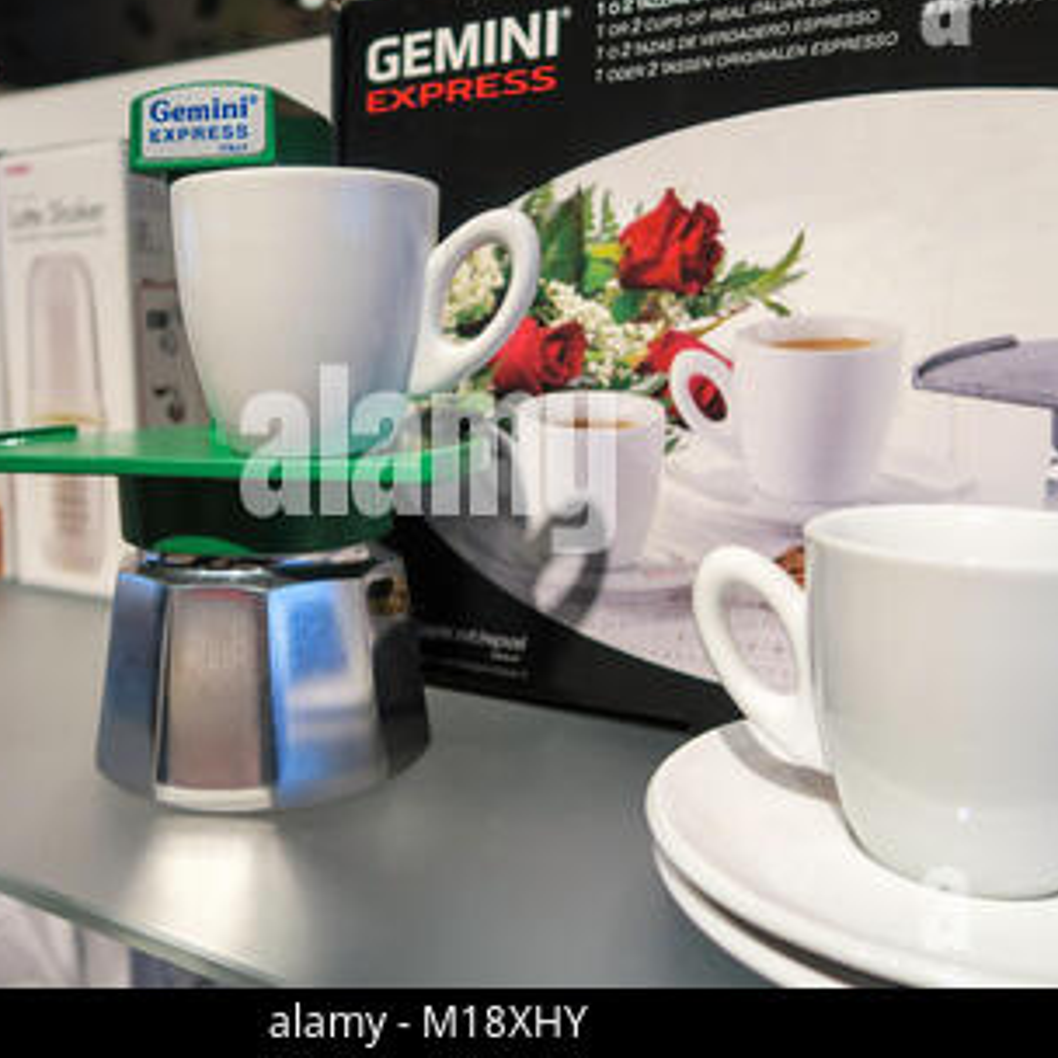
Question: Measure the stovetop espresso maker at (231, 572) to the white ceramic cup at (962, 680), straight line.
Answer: A string stretched from the stovetop espresso maker at (231, 572) to the white ceramic cup at (962, 680) would measure 173 millimetres.

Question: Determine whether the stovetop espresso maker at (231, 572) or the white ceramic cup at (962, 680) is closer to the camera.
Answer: When the stovetop espresso maker at (231, 572) and the white ceramic cup at (962, 680) are compared by distance to the camera, the closer is the white ceramic cup.

